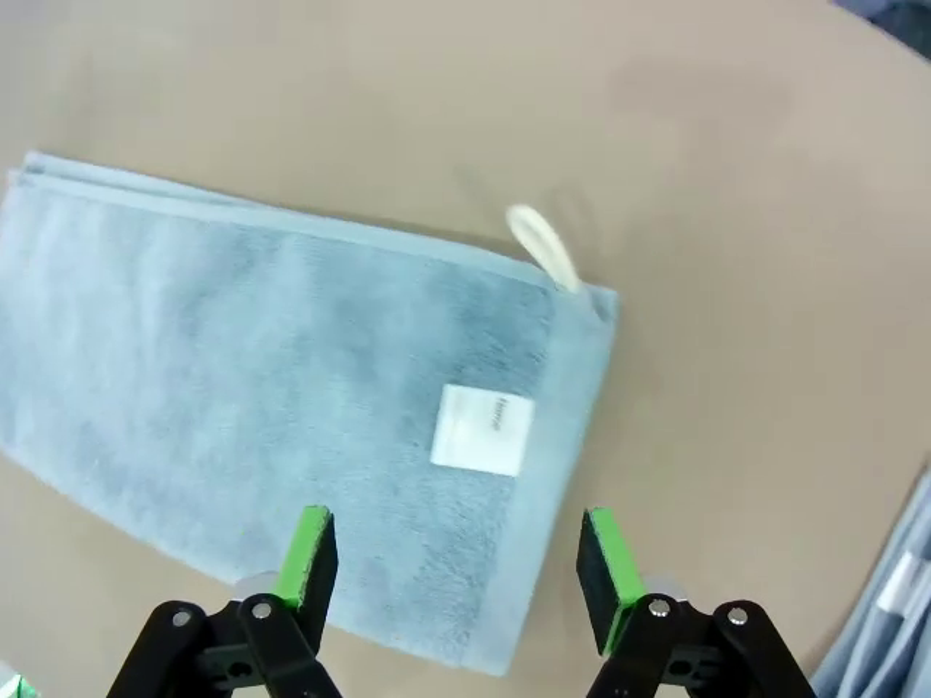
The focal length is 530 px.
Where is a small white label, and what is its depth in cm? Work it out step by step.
Pixel: (483, 425)
Edges: (437, 423), (526, 438)
Apparent size = √((526 − 437)² + (438 − 423)²) = 90 px
Real size ≈ 3.5 cm
Depth = focal length × real size ÷ apparent size = 530 × 3.5 ÷ 90 = 20.6 cm
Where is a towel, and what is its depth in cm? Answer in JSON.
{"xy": [224, 364], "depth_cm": 21.4}
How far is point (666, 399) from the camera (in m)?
0.20
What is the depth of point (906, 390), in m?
0.18
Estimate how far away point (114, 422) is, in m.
0.23
